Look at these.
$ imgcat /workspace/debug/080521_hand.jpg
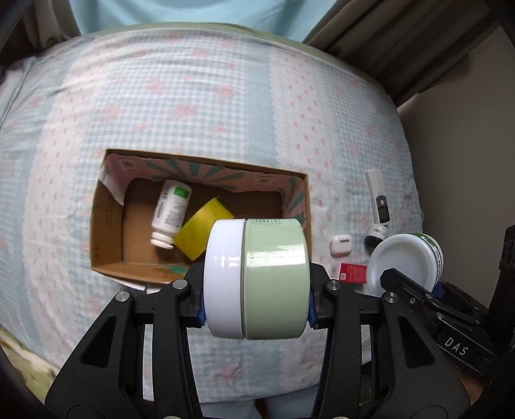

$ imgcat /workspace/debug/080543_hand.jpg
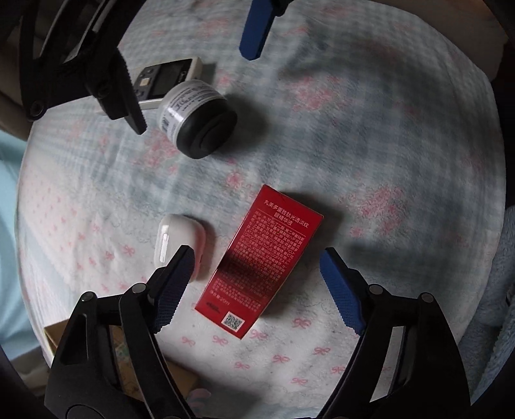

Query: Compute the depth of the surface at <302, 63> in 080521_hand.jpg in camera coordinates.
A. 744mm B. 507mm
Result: B.
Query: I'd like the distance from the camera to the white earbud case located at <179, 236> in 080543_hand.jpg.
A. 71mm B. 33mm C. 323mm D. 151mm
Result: D.
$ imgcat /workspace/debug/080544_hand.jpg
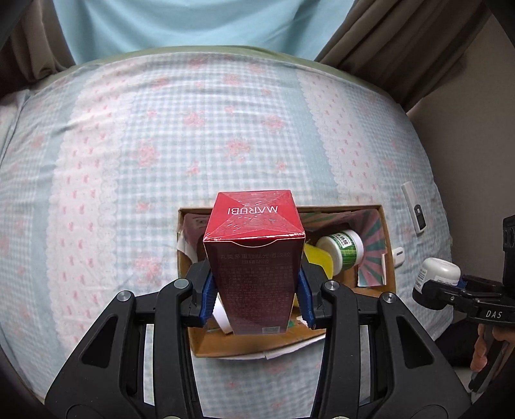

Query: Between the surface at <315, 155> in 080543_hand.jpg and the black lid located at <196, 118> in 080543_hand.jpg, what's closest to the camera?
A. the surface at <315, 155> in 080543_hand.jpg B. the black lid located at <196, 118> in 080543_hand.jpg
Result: B.
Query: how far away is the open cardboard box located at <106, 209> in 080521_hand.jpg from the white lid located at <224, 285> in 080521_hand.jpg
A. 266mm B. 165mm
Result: A.
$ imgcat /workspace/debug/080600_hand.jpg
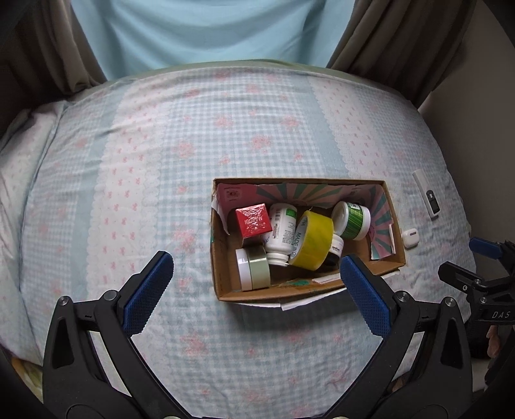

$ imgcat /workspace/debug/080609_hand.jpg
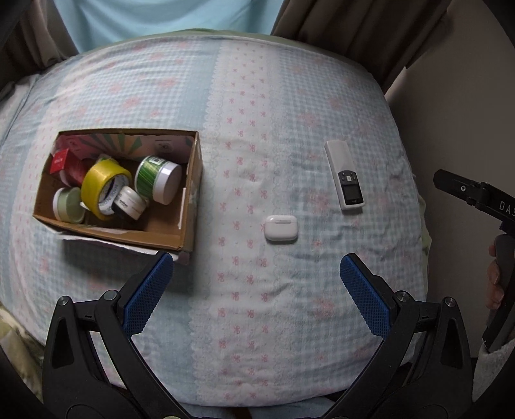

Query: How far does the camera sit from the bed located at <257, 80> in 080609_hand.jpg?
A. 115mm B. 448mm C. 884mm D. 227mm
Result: B.
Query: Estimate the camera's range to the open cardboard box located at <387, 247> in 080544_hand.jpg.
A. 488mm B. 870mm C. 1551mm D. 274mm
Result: D.
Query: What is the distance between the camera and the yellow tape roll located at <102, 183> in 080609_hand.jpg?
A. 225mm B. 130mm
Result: A.
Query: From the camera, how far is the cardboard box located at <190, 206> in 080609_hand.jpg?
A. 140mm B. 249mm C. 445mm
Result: B.
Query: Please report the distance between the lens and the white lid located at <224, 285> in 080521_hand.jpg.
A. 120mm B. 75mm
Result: B.
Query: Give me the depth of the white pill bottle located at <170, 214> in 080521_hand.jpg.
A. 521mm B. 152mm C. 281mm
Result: C.
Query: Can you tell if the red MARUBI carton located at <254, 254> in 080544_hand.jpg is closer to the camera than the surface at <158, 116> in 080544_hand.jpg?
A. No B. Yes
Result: B.
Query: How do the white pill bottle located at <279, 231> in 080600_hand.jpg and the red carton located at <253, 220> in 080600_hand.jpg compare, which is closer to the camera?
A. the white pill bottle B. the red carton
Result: B.
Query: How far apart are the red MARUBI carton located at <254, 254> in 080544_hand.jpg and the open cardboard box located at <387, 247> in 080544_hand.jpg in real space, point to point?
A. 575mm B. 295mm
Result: B.
